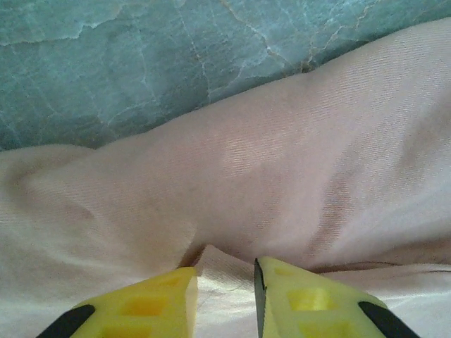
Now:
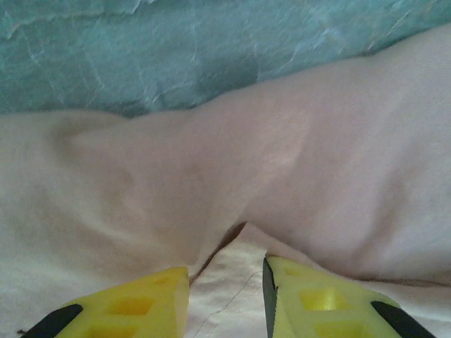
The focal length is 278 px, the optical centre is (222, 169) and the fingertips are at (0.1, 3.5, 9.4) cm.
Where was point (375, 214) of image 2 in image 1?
[322, 213]
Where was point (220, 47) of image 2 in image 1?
[169, 68]
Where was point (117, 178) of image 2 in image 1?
[78, 215]
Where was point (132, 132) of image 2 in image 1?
[88, 171]
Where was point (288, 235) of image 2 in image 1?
[247, 245]
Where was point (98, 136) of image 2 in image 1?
[54, 178]
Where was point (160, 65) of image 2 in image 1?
[111, 88]
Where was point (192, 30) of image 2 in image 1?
[139, 53]
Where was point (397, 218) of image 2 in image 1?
[341, 214]
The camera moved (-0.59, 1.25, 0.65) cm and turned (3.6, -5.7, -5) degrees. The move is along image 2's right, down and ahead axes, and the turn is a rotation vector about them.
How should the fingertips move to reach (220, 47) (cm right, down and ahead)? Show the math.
Same point in image 1: (169, 68)
Lens distortion: small
Corrected for the turn = (169, 68) rotated by (-3.6, 5.7, 5) degrees = (206, 86)
Shift in y = 86 - 47 = 39 px
Pixels from centre = 86 - 169 = -83 px
Depth = (focal length · move down - pixels from centre · move ahead) / shift = (278 · 1.25 - (-83) · 0.65) / 39 = (347.5 - (-53.95)) / 39 = 401.45 / 39 = 10.3 cm
Right of the camera = (x - centre x) · depth / focal length = (220 - 222) · 10.3 / 278 = -0.1 cm
Down from the camera = (y - centre y) · depth / focal length = (47 - 169) · 10.3 / 278 = -4.5 cm
From the fingertips = (right, down, depth) - fingertips = (-0.1, -4.5, 10.3) - (0.1, 3.5, 9.4) = (-0.2, -8.0, 0.9) cm
Would closing now pinch that exact spot? no
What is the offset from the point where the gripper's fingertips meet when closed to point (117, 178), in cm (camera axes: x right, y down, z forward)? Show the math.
Same point in image 1: (78, 215)
Lens distortion: small
Corrected for the turn = (78, 215) rotated by (-3.6, 5.7, 5) degrees = (106, 219)
Shift in y = 219 - 178 = 41 px
Pixels from centre = 219 - 169 = 50 px
Depth = (focal length · move down - pixels from centre · move ahead) / shift = (278 · 1.25 - 50 · 0.65) / 41 = (347.5 - 32.5) / 41 = 315 / 41 = 7.7 cm
Right of the camera = (x - centre x) · depth / focal length = (117 - 222) · 7.7 / 278 = -2.9 cm
Down from the camera = (y - centre y) · depth / focal length = (178 - 169) · 7.7 / 278 = 0.2 cm
From the fingertips = (right, down, depth) - fingertips = (-2.9, 0.2, 7.7) - (0.1, 3.5, 9.4) = (-3.0, -3.3, -1.7) cm
Would closing now pinch that exact spot? no
